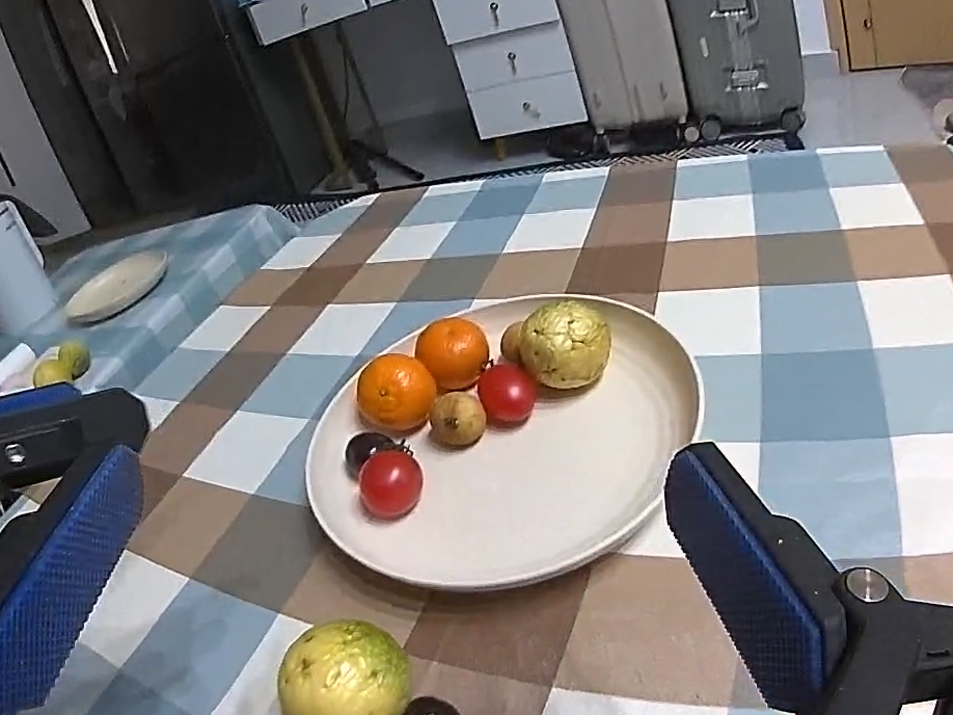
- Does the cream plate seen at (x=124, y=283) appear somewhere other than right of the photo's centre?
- Yes.
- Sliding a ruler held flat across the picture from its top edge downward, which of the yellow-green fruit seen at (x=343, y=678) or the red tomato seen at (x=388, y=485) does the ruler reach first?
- The red tomato.
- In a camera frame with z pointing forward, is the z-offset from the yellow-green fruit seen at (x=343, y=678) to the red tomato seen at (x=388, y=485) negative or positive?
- Positive.
